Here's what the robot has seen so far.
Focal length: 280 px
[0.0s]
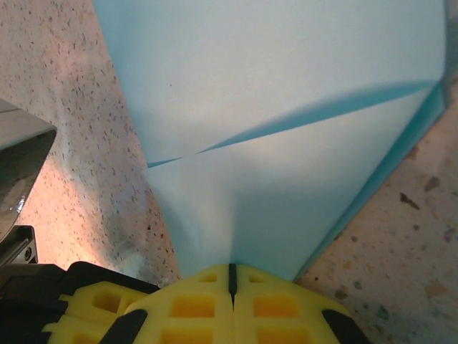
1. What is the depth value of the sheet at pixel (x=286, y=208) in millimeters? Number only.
76
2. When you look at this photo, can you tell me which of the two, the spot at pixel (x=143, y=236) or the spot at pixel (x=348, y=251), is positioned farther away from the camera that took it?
spot at pixel (x=143, y=236)
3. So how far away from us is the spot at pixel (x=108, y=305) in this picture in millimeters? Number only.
109
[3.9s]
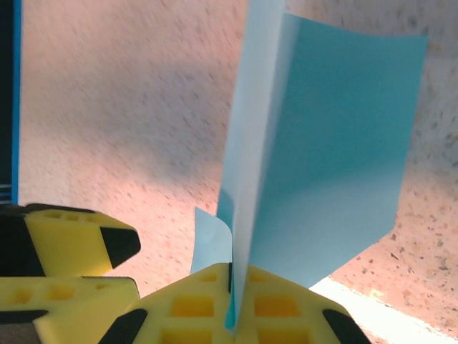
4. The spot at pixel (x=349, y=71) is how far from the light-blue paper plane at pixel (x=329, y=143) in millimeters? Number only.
42
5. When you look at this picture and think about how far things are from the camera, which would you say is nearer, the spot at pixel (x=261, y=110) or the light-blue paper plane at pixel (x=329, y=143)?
light-blue paper plane at pixel (x=329, y=143)
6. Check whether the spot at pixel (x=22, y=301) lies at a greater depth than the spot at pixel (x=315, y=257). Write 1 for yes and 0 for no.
0
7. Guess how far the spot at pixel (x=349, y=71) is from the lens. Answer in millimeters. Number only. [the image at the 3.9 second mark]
156
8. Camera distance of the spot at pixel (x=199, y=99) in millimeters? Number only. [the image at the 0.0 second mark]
86
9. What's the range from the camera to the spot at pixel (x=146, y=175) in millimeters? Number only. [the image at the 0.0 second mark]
115
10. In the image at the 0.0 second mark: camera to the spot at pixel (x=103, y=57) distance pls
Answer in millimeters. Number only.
114
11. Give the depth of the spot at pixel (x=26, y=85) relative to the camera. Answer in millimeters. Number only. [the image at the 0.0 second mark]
179
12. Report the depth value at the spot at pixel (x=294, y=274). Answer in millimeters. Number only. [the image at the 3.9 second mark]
177
